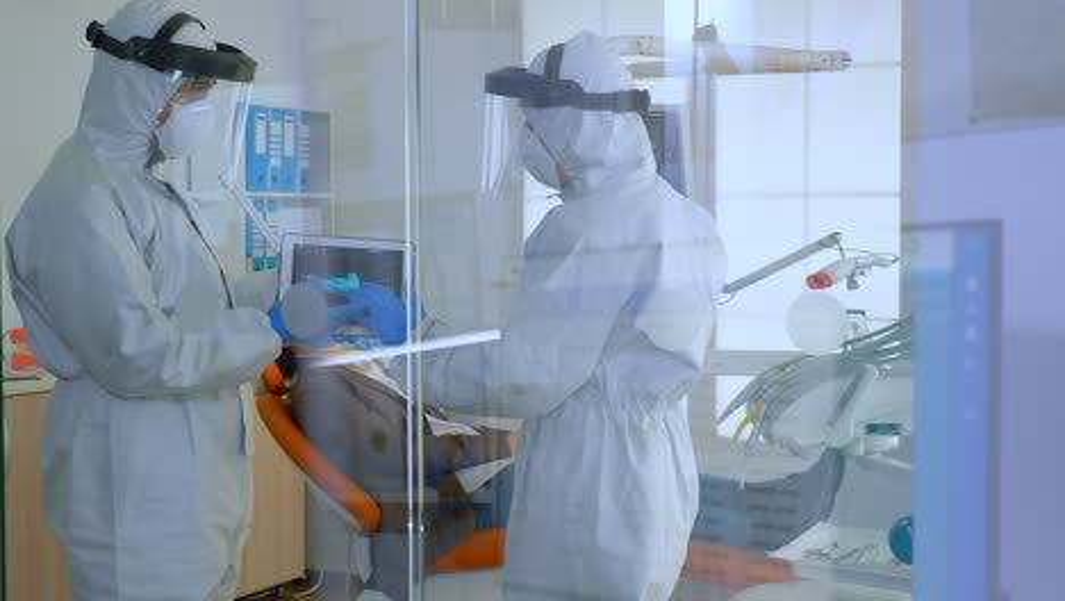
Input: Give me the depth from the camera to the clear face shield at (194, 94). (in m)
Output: 3.23
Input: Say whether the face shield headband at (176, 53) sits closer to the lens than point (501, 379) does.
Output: No
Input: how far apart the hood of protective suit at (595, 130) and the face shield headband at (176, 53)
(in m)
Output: 0.93
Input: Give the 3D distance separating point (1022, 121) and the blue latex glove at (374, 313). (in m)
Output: 1.13
